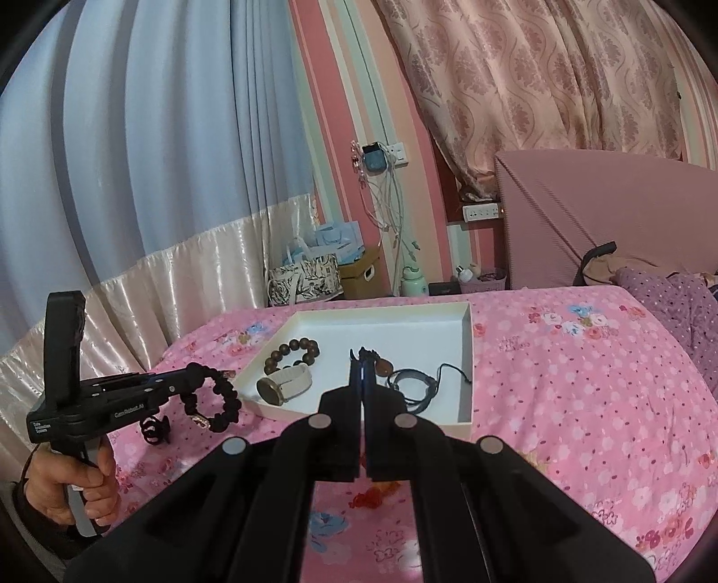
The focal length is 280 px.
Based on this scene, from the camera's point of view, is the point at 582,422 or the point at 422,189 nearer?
the point at 582,422

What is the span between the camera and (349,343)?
0.458 m

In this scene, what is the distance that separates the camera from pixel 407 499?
0.196 m

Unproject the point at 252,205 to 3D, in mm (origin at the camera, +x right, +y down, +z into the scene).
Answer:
(-326, -271, 768)

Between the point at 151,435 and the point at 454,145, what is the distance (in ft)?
3.805

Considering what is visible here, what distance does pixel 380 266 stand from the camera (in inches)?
48.13

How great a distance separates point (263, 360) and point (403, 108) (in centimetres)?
102.3

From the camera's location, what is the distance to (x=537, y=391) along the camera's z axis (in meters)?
0.255

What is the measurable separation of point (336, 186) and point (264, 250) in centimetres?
48.3

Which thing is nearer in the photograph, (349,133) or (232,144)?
(232,144)

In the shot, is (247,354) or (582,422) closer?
(582,422)

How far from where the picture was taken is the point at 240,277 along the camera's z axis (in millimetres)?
761

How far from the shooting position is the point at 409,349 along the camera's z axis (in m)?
0.406

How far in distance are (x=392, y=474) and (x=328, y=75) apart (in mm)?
1320

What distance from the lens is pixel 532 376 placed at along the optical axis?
275 mm

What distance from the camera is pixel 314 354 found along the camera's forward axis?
1.435 ft

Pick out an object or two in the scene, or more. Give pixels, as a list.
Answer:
- black beaded bracelet [211, 397]

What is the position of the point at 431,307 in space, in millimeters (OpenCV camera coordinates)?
(118, 22, 449)
